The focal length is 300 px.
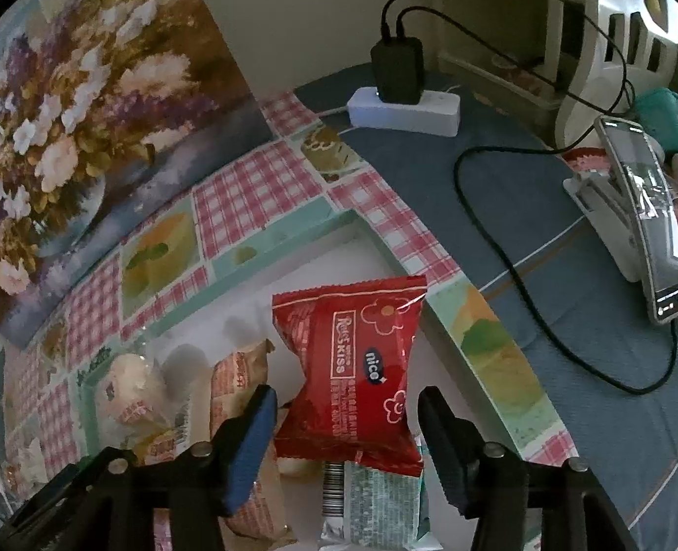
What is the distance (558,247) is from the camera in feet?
0.610

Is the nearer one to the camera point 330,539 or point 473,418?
point 330,539

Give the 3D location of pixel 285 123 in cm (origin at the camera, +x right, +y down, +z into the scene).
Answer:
(-6.6, -19.2, 34.0)

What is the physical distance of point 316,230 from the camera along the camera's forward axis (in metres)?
0.208

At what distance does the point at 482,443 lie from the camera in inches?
2.73

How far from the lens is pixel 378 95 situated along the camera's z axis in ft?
0.881

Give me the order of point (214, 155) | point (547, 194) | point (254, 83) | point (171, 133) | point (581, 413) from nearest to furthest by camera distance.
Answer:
point (581, 413) < point (547, 194) < point (171, 133) < point (214, 155) < point (254, 83)

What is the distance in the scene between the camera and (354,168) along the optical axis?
0.266 metres

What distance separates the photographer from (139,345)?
20.4 cm

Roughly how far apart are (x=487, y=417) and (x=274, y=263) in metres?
0.171

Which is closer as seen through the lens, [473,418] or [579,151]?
[473,418]

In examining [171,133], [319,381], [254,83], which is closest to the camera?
[319,381]

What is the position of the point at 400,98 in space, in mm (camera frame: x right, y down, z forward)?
(59, -177, 258)

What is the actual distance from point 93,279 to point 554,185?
1.758 feet

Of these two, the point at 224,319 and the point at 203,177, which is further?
the point at 203,177

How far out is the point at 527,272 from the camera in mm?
183

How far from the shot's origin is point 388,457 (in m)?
0.102

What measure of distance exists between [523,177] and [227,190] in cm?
29.2

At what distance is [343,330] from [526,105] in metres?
0.377

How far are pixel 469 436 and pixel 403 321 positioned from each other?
5.0 cm

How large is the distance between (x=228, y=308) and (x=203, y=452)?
162 mm

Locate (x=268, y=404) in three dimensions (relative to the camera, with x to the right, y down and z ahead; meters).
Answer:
(-0.026, 0.046, 0.101)

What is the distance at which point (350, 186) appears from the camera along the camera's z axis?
10.04 inches
